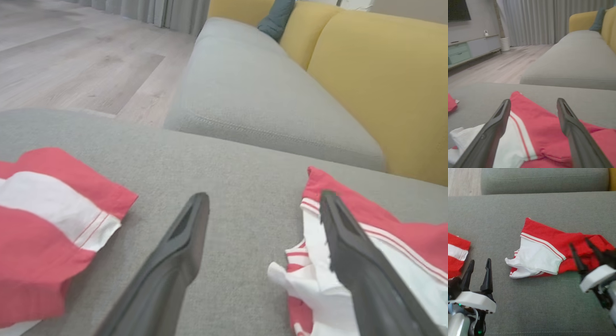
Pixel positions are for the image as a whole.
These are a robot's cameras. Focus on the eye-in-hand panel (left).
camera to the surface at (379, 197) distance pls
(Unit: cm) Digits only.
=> 38.3
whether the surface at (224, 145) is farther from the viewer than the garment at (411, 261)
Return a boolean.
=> True
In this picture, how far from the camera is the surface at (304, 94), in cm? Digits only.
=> 86.8
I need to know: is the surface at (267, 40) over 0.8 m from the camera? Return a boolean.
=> True
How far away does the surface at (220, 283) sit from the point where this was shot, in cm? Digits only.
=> 21.9
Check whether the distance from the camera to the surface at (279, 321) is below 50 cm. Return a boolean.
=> True
